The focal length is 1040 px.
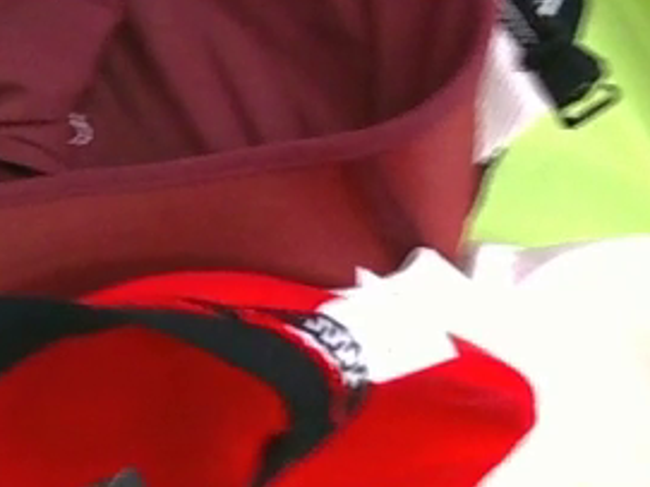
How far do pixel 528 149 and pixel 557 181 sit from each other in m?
0.01

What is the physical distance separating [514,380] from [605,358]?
0.04 metres

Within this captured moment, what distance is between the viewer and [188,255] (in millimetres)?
231

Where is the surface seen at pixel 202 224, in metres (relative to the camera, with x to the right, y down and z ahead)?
(-0.026, -0.004, 0.228)

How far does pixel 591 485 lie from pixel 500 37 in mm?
114

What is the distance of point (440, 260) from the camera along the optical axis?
229 millimetres

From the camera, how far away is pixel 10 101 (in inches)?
10.62

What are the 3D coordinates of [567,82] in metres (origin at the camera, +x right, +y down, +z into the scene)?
(0.056, -0.037, 0.243)

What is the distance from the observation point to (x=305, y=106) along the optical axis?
26.6 cm

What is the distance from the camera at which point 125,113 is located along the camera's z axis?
28.0 cm

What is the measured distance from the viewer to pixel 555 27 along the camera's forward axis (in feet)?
0.78

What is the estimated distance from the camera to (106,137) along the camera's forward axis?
28.3 cm

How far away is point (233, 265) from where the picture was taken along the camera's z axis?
0.754ft

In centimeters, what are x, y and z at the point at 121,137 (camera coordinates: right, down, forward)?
(-5.3, -2.7, 28.3)

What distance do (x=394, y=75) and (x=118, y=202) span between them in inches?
2.70

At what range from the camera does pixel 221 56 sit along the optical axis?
0.885 feet
